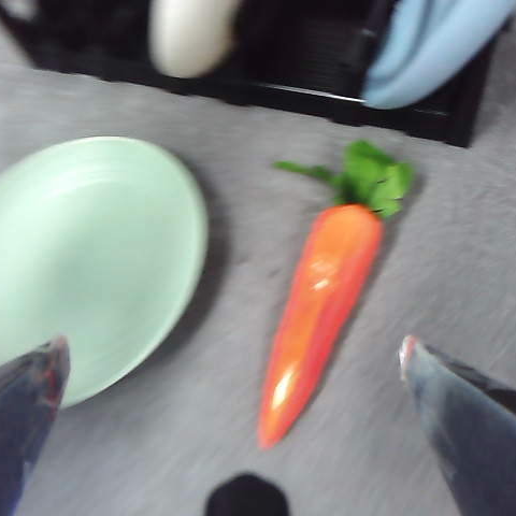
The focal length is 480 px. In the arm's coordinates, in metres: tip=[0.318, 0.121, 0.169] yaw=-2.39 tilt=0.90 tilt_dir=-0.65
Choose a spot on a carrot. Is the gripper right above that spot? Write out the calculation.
Carrot: at (340, 252)
Going straight down, the gripper lands at: (295, 439)
Gap right in the image ≈ 0.034 m
Gap up in the image ≈ 0.091 m
Image right, in the arm's axes = (cos(yaw), sin(yaw)) = (cos(-2.39), sin(-2.39)) = (-0.731, -0.683)
Image up, in the arm's axes = (-sin(yaw), cos(yaw)) = (0.683, -0.731)
Move = gap right × image right + gap up × image up = 0.034 × (-0.731, -0.683) + 0.091 × (0.683, -0.731) = (0.037, -0.090) m
Target = tip + move = (0.318, 0.121) + (0.037, -0.090) = (0.355, 0.031) m
Length of the move = √(0.037² + (-0.090)²) = 0.097 m
Lined up (within 0.02 m)? 0.097 ≥ 0.02, so no
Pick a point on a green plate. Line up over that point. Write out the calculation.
Green plate: at (82, 246)
Going straight down, the gripper lands at: (295, 439)
Gap right in the image ≈ -0.150 m
Gap up in the image ≈ 0.138 m
Image right, in the arm's axes = (cos(yaw), sin(yaw)) = (cos(-2.39), sin(-2.39)) = (-0.731, -0.683)
Image up, in the arm's axes = (-sin(yaw), cos(yaw)) = (0.683, -0.731)
Move = gap right × image right + gap up × image up = -0.150 × (-0.731, -0.683) + 0.138 × (0.683, -0.731) = (0.204, 0.002) m
Target = tip + move = (0.318, 0.121) + (0.204, 0.002) = (0.522, 0.123) m
Length of the move = √(0.204² + 0.002²) = 0.204 m
Already lined up (within 0.02 m)? 0.204 ≥ 0.02, so no
